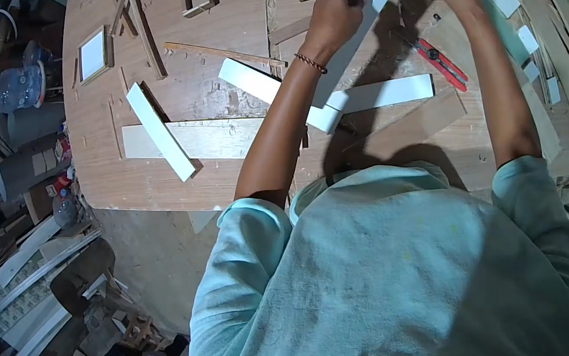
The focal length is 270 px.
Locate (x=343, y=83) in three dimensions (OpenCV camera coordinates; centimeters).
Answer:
(10.6, -17.6, 46.7)

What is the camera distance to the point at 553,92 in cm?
34.6

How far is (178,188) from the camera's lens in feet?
2.074

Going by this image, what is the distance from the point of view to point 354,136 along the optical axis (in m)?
0.491

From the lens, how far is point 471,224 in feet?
0.695

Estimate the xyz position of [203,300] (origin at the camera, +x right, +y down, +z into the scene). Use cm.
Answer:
(-7.8, 10.8, 21.5)

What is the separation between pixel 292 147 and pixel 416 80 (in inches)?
11.23

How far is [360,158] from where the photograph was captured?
0.496 metres

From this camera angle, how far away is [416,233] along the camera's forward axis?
22.9 centimetres

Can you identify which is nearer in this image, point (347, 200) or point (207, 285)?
point (207, 285)

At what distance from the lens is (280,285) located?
0.695ft

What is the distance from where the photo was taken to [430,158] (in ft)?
1.556

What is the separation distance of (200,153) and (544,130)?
76.6cm

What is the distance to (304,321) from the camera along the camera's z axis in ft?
0.622

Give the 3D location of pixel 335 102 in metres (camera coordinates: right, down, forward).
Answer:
(0.091, -0.140, 0.472)

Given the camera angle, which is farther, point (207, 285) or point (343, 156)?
point (343, 156)

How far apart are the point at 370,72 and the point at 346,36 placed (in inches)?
8.61

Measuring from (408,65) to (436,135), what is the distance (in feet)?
0.503

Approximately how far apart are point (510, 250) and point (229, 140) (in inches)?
19.84

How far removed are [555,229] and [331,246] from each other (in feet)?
0.738
